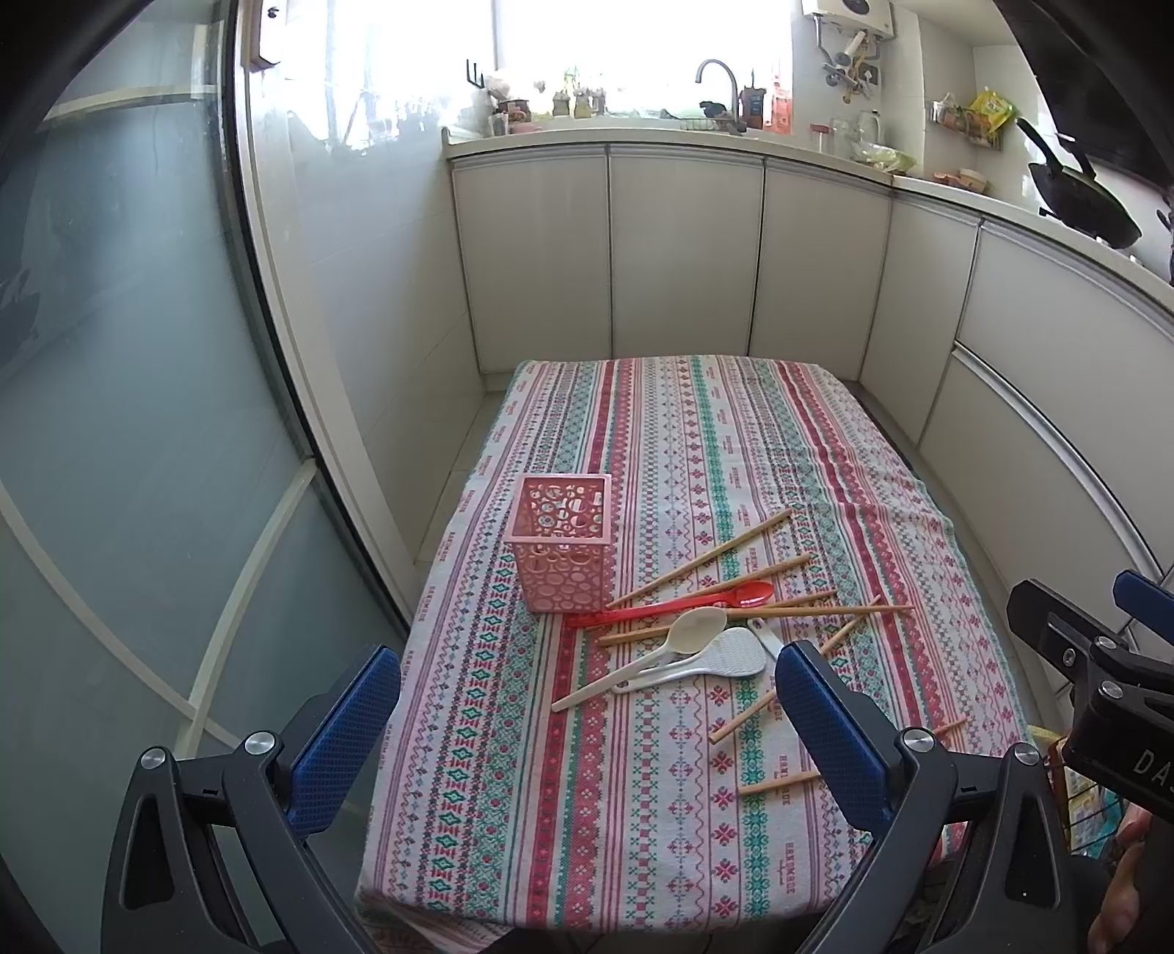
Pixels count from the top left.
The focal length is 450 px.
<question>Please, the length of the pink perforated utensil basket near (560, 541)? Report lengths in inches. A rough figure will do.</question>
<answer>5 inches</answer>
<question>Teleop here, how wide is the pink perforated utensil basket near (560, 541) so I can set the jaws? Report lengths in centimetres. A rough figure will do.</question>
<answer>8 centimetres</answer>
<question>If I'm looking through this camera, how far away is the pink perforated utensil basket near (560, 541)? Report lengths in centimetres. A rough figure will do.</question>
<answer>32 centimetres</answer>
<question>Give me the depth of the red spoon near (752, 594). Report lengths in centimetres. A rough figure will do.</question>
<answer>40 centimetres</answer>
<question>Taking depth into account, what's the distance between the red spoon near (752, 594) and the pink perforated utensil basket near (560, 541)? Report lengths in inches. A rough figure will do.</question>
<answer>8 inches</answer>
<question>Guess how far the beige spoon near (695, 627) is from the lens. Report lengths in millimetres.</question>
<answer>370 millimetres</answer>
